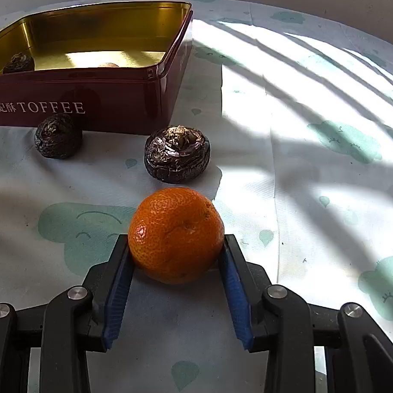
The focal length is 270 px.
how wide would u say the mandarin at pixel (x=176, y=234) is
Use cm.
3.9 centimeters
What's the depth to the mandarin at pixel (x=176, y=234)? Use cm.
9.9 centimeters
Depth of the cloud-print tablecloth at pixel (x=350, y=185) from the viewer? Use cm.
15.0 centimeters
